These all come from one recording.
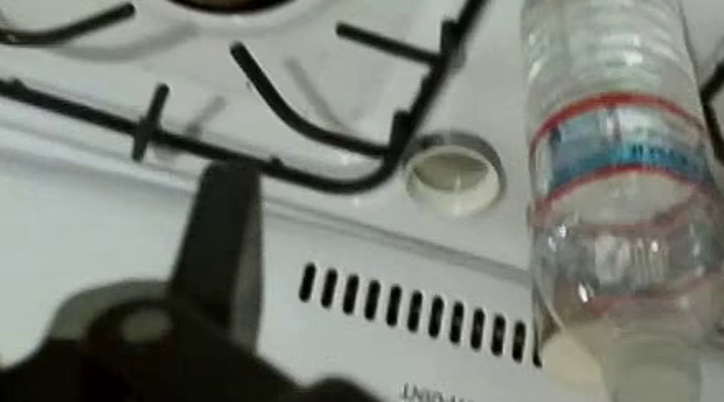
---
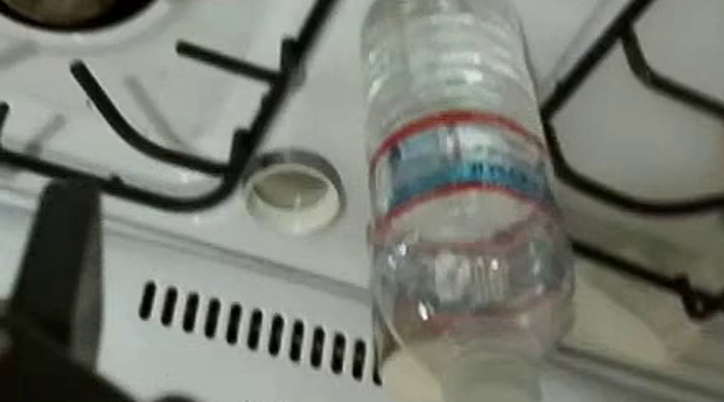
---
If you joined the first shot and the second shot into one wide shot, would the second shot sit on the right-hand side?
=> yes
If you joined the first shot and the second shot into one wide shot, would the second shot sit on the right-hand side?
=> yes
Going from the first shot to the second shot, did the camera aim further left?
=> no
